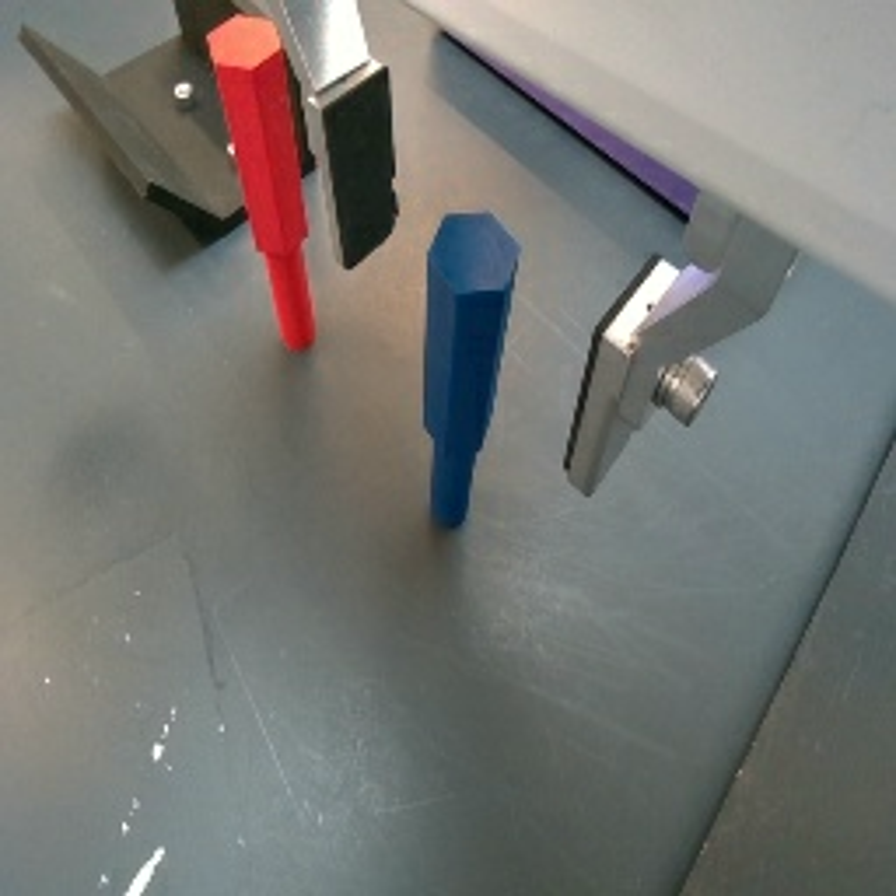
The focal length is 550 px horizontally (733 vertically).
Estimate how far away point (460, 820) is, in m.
0.17
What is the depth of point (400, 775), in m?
0.18
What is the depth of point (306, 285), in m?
0.22
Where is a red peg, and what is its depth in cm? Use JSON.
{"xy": [246, 54], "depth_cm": 15.9}
